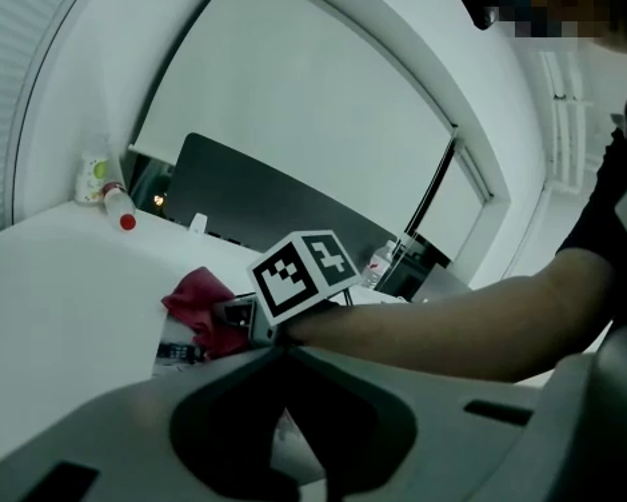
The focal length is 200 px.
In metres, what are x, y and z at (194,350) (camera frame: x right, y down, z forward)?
(-0.148, 0.127, 0.211)

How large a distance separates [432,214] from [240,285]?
50.54 inches

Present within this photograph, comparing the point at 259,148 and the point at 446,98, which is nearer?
the point at 259,148

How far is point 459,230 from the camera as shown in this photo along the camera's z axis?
56.91 inches

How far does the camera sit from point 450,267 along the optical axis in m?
1.60

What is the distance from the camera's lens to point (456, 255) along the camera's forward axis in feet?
5.18

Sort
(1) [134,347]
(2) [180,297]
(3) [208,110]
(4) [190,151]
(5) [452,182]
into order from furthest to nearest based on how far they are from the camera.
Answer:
(5) [452,182] > (3) [208,110] > (4) [190,151] > (2) [180,297] > (1) [134,347]

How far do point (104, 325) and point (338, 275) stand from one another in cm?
27.7

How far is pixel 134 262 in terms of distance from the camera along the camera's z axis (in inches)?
10.84

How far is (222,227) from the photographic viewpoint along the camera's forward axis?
0.53 meters

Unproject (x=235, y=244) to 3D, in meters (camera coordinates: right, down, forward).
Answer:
(-0.237, -0.019, 0.584)

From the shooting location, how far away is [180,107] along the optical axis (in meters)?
0.48

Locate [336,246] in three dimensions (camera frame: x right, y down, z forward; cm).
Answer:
(2.4, -0.5, 20.8)

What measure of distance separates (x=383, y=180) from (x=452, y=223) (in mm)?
856

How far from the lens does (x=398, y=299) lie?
0.98 metres

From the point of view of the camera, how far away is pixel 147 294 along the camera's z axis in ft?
0.79

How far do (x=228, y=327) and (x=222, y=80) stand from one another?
73.1cm

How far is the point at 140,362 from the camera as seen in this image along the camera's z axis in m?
0.15

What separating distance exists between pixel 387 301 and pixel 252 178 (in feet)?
2.40

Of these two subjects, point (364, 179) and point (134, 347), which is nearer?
point (134, 347)

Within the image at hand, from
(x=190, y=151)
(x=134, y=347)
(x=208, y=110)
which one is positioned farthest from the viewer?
(x=208, y=110)

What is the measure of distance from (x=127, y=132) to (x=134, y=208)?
1.299 feet

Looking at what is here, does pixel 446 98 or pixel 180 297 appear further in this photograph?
pixel 446 98
